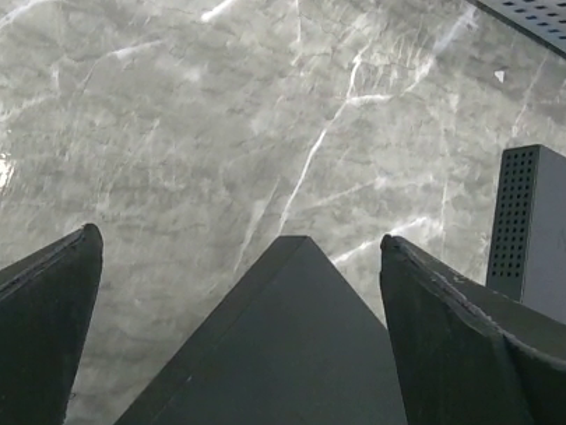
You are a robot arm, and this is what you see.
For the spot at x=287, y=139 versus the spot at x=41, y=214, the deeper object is the spot at x=287, y=139.
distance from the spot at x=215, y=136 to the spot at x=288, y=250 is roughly six centimetres
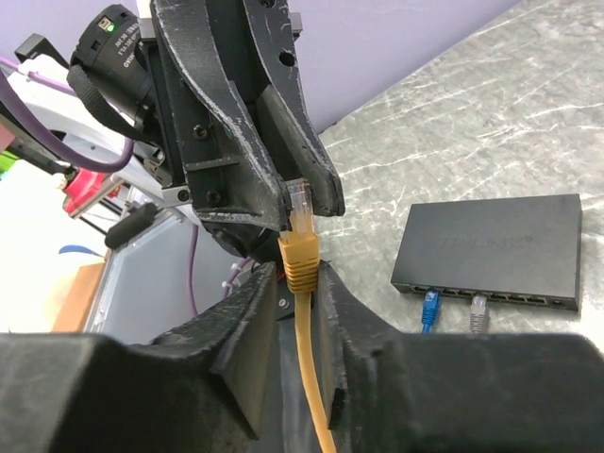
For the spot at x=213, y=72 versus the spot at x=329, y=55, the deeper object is the spot at x=329, y=55.
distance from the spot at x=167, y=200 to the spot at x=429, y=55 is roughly sixty-one centimetres
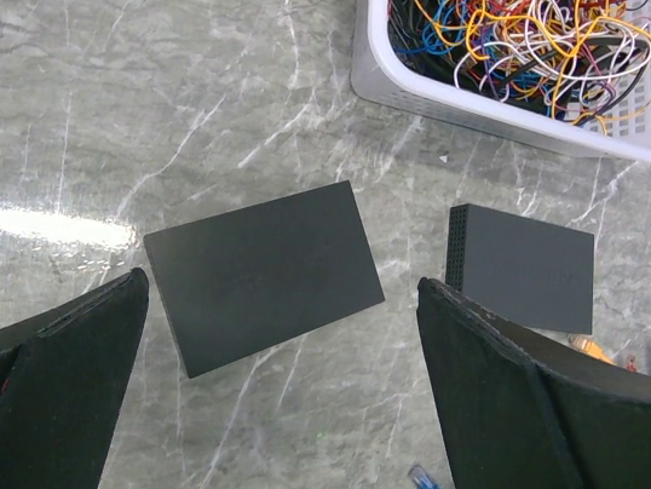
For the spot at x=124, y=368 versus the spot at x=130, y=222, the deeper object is the spot at x=130, y=222.
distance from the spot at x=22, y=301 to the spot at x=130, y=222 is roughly eight centimetres
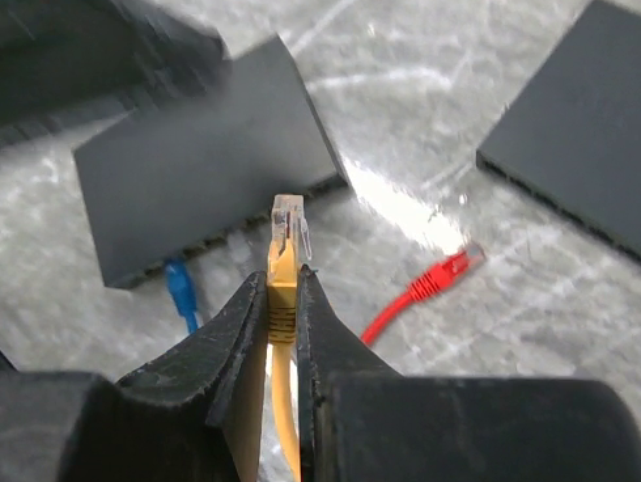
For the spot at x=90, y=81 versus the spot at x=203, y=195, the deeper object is the spot at x=203, y=195.
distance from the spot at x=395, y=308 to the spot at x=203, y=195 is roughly thirteen centimetres
